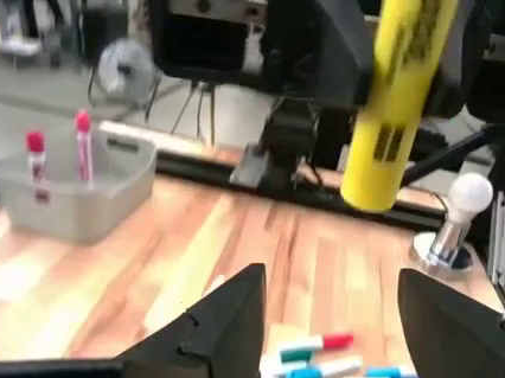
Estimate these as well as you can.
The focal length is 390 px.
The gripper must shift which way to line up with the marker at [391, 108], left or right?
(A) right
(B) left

A

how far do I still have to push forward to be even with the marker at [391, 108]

0.007 m

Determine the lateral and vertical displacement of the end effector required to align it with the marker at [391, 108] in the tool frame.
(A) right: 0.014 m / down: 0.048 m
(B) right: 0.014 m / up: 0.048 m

B

